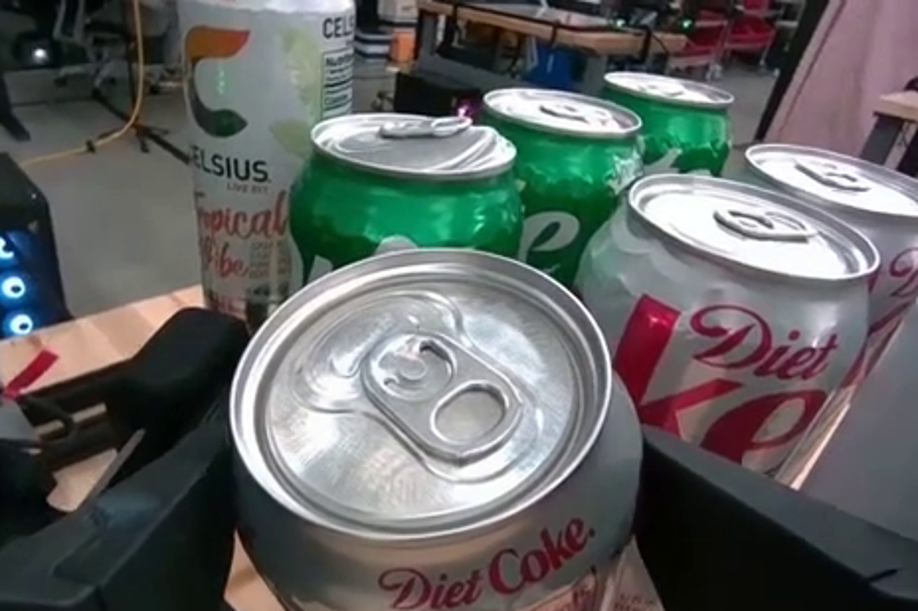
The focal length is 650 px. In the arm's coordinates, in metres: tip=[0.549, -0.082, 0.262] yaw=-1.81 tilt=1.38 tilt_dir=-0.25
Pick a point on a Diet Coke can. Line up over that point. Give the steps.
Diet Coke can: at (430, 428)
Spot straight below the gripper: (451, 459)
Offset right in the image ~ -0.006 m
Offset up in the image ~ -0.015 m, ignoring height (the point only appears above the landing spot because of the viewpoint)
Image right, in the arm's axes = (cos(yaw), sin(yaw)) = (cos(-1.81), sin(-1.81)) = (-0.237, -0.972)
Image up, in the arm's axes = (-sin(yaw), cos(yaw)) = (0.972, -0.237)
Move = offset right * image right + offset up * image up = -0.006 * (-0.237, -0.972) + (-0.015) * (0.972, -0.237) = (-0.013, 0.009) m
New position = tip + move = (0.549, -0.082) + (-0.013, 0.009) = (0.536, -0.073) m
Distance to move = sqrt((-0.013)**2 + 0.009**2) = 0.016 m
Already lined up (within 0.02 m)? 0.016 < 0.02, so yes
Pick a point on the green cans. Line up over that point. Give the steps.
Green cans: at (404, 178)
Spot straight below the gripper: (451, 459)
Offset right in the image ~ -0.009 m
Offset up in the image ~ 0.069 m
Image right, in the arm's axes = (cos(yaw), sin(yaw)) = (cos(-1.81), sin(-1.81)) = (-0.237, -0.972)
Image up, in the arm's axes = (-sin(yaw), cos(yaw)) = (0.972, -0.237)
Move = offset right * image right + offset up * image up = -0.009 * (-0.237, -0.972) + 0.069 * (0.972, -0.237) = (0.069, -0.008) m
New position = tip + move = (0.549, -0.082) + (0.069, -0.008) = (0.618, -0.090) m
Distance to move = sqrt(0.069**2 + (-0.008)**2) = 0.069 m
Already lined up (within 0.02 m)? 0.069 >= 0.02, so no
